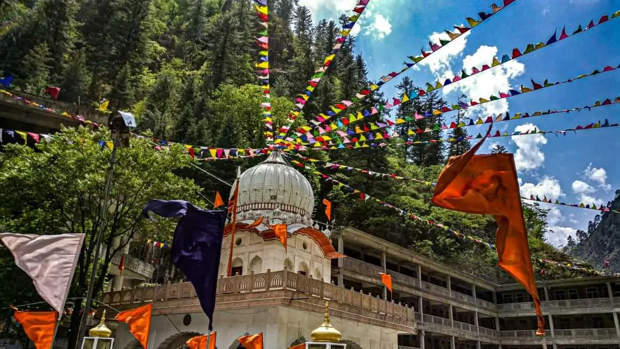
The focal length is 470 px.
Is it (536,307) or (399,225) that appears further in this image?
(399,225)

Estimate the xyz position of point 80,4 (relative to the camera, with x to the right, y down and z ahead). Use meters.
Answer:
(-29.13, -21.68, 60.25)

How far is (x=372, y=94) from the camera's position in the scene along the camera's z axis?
50219mm

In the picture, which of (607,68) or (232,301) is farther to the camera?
(232,301)

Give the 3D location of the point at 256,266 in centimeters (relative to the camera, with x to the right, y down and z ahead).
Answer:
(-247, 423, 2178)

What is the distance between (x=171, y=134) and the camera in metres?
45.9

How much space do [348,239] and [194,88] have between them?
30962 mm

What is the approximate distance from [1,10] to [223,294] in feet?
65.6

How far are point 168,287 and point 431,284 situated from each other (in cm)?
2676

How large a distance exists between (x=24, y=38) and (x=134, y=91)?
36.9ft

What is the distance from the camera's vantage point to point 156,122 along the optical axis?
4747 centimetres

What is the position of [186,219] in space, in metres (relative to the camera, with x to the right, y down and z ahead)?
(-2.78, 1.01, 10.64)

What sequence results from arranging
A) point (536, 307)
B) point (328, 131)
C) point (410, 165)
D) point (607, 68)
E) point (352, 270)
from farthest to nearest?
point (410, 165), point (352, 270), point (328, 131), point (607, 68), point (536, 307)

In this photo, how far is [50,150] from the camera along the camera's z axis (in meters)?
18.2

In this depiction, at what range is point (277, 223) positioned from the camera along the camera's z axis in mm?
22422

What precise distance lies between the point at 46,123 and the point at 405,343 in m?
30.7

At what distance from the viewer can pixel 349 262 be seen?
32062mm

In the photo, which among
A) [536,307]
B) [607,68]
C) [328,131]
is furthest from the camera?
[328,131]

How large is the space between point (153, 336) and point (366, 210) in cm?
2719

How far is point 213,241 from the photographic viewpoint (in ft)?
34.4

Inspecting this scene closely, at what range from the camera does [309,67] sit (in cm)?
6425

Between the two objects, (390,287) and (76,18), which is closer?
(390,287)

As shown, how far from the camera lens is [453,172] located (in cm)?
792
